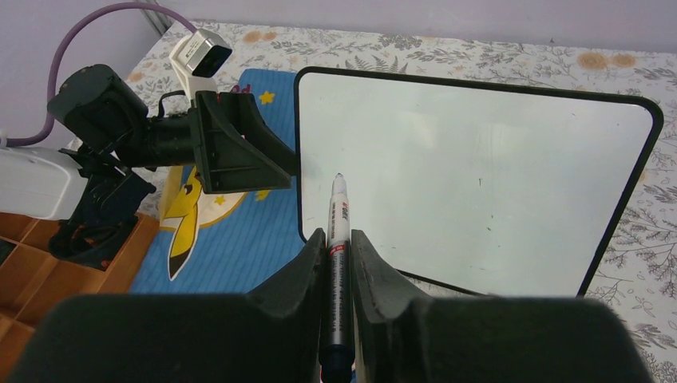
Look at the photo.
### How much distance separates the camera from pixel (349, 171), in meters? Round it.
About 0.36 meters

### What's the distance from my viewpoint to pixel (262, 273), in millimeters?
About 429 millimeters

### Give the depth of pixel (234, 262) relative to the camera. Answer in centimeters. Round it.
About 45 centimeters

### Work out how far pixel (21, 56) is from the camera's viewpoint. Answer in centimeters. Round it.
About 60 centimeters

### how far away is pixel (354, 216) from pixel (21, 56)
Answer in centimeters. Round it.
About 67 centimeters

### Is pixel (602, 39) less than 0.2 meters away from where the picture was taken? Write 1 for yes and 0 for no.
0

